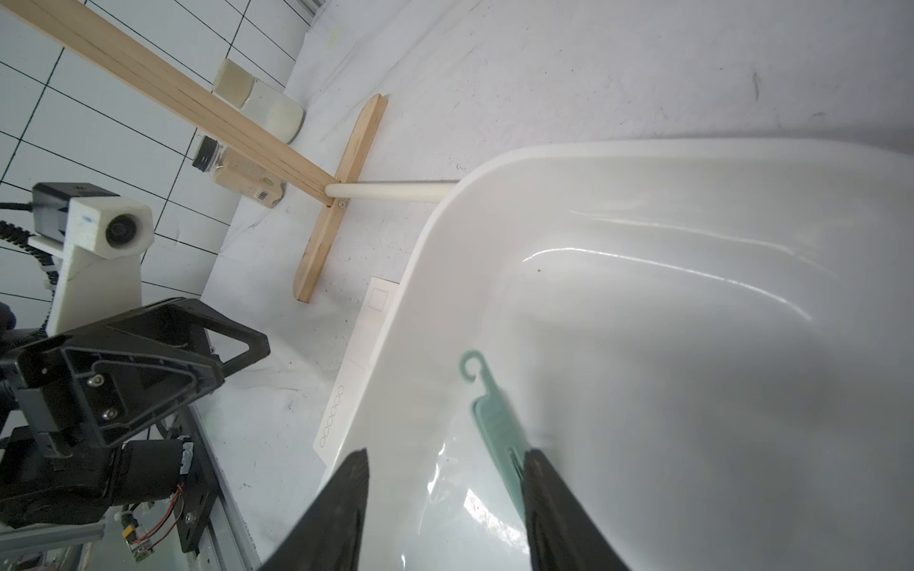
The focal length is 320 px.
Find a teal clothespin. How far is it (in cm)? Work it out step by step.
Pixel: (496, 423)
Edges: (483, 440), (518, 424)
Apparent size = sqrt((518 - 483)^2 + (440 - 424)^2) = 38 px
Actual size ≈ 2.0 cm
Distance = focal length * actual size / apparent size = 320 * 2.0 / 38 = 16.8 cm
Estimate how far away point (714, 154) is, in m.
0.086
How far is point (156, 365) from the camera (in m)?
0.187
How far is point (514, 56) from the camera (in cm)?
24.3
